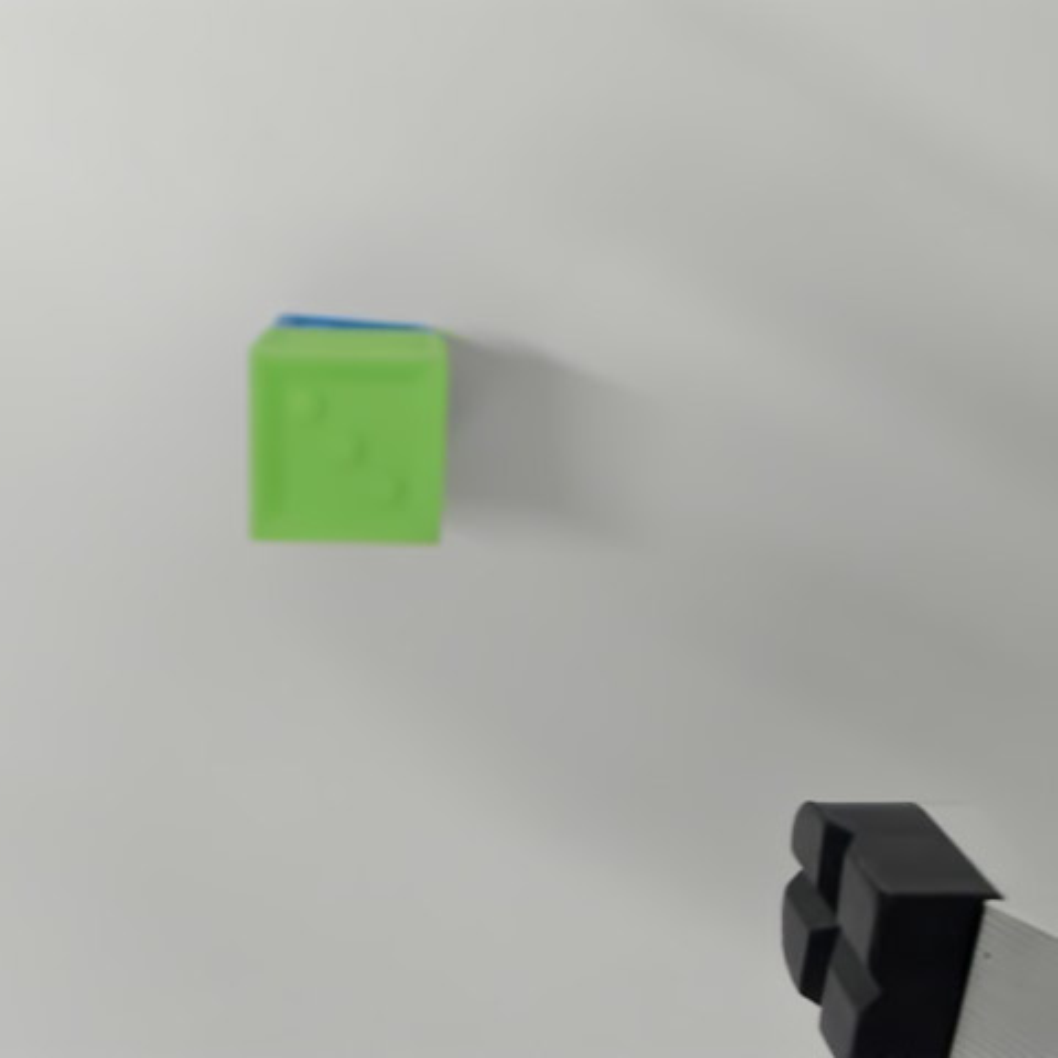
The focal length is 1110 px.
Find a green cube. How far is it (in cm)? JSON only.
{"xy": [344, 395], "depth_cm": 29.9}
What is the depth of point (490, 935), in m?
0.46
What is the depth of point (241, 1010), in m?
0.47
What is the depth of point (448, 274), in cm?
39.2
